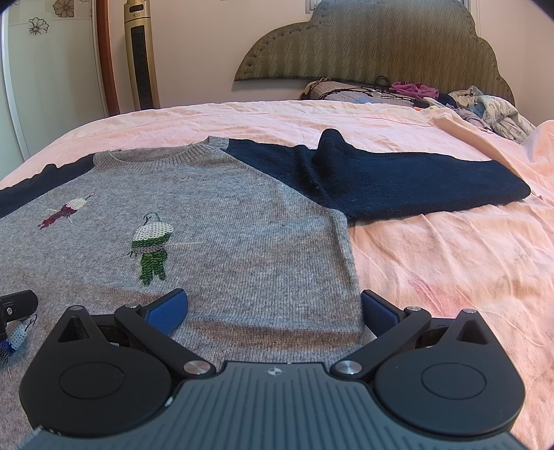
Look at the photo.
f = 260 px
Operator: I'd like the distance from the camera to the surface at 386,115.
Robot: Its depth is about 18.6 in.
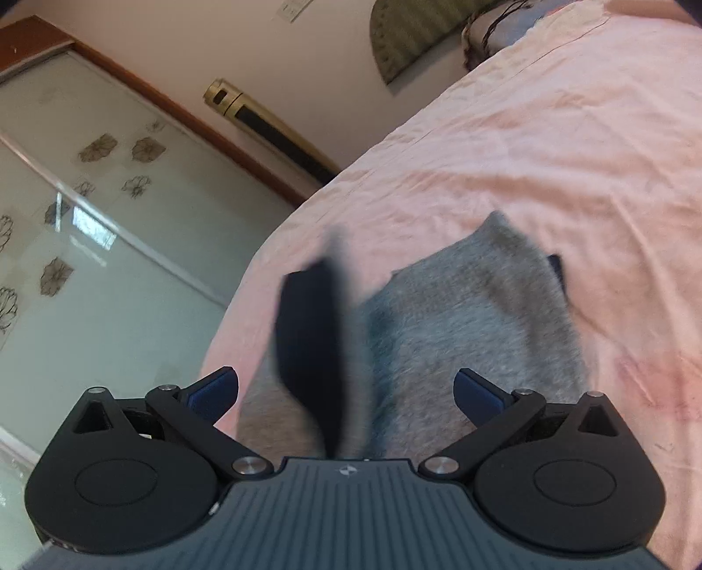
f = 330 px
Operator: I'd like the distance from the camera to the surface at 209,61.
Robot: Its depth is about 43.4 in.
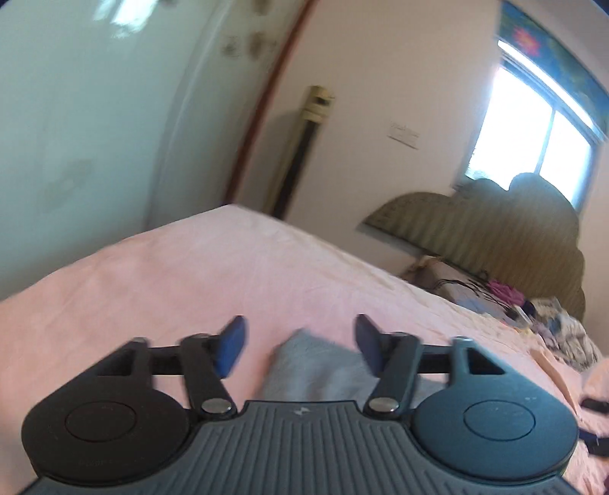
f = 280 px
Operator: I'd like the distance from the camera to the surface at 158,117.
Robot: Its depth is about 26.2 in.
